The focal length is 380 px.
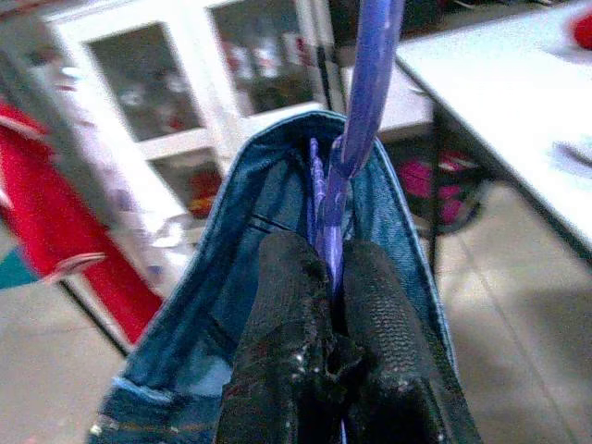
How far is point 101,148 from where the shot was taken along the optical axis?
68.1 cm

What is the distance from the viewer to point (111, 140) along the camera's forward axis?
55.8 centimetres

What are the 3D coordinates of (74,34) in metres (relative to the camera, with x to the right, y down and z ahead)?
(-0.592, -0.488, 1.014)

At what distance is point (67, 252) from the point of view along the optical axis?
0.57 meters

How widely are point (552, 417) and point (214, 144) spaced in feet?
3.59

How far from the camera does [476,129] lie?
34.4cm

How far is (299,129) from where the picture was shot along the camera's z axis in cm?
15.6

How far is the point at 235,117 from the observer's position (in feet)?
3.71

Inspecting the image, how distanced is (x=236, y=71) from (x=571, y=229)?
1.04 m

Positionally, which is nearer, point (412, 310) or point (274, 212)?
point (412, 310)

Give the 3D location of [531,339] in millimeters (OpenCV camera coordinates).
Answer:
(572, 300, 899)

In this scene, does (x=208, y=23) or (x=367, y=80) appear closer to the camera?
(x=367, y=80)

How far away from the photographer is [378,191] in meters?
0.14

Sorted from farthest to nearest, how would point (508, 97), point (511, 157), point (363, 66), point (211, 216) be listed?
1. point (508, 97)
2. point (511, 157)
3. point (211, 216)
4. point (363, 66)

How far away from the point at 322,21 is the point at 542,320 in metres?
0.95

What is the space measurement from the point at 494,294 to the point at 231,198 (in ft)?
3.45

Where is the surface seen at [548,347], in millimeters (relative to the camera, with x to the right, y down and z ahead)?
(601, 311, 878)

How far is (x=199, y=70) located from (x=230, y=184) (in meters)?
1.00

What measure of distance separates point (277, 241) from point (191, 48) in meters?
1.09

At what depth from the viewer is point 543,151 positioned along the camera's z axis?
28.7 centimetres

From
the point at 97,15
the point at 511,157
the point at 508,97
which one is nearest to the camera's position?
the point at 511,157

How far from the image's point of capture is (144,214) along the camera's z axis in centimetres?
60.9
